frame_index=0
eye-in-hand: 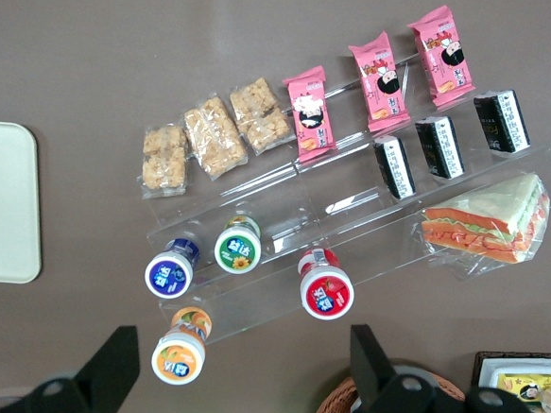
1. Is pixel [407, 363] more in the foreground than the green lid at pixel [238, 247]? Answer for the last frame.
No.
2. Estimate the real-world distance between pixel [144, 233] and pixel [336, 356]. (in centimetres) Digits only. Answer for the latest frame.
39.9
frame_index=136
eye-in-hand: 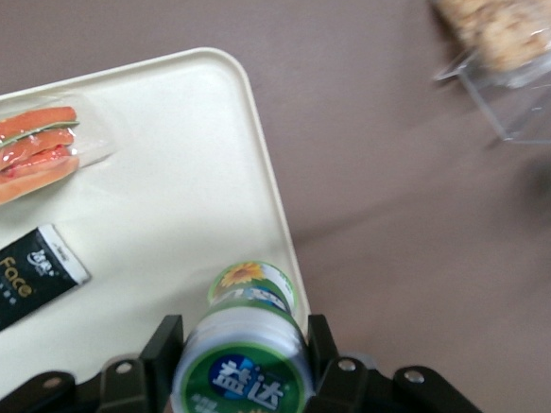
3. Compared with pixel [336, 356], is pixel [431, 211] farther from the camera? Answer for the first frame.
No.
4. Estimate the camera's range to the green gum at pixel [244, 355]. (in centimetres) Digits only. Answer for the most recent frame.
13.1
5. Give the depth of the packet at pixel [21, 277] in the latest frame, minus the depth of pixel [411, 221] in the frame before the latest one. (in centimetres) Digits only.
-33.9
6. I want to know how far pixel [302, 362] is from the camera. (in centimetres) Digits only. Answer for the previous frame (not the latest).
65.2
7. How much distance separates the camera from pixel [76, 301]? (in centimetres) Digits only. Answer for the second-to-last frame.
62.4
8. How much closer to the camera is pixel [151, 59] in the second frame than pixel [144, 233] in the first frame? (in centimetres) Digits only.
31.9
